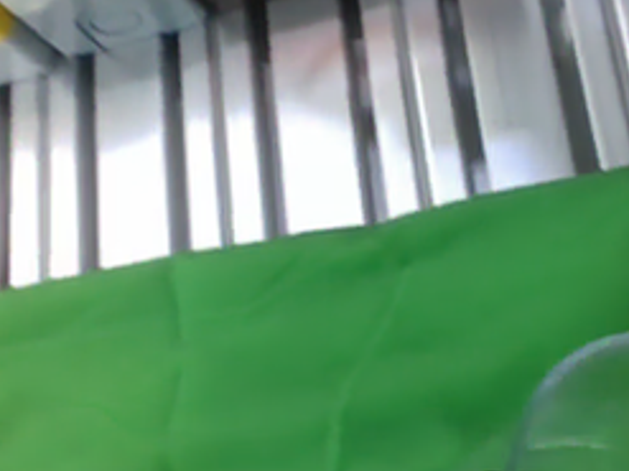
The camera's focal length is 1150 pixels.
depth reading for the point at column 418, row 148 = 17 in
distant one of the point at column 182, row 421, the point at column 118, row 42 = the point at column 118, row 42
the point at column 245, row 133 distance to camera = 18 in
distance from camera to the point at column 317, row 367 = 16 in
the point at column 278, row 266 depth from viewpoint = 17 in
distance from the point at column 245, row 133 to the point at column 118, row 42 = 3 in
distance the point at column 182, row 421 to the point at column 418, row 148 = 5 in
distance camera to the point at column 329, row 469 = 16 in
